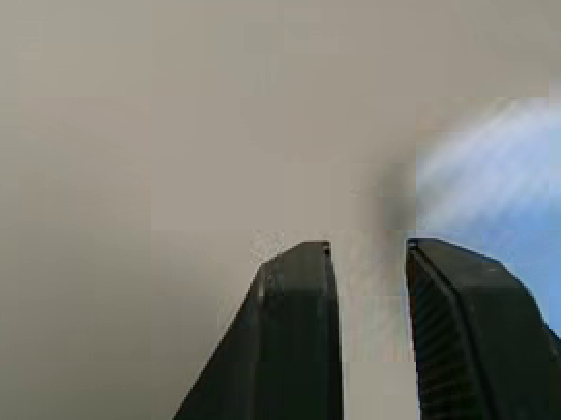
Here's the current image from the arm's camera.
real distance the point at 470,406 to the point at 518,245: 153 mm
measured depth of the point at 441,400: 77 mm
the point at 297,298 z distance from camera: 78 mm
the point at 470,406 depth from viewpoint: 68 mm
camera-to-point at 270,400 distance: 67 mm
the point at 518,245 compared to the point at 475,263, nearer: the point at 475,263
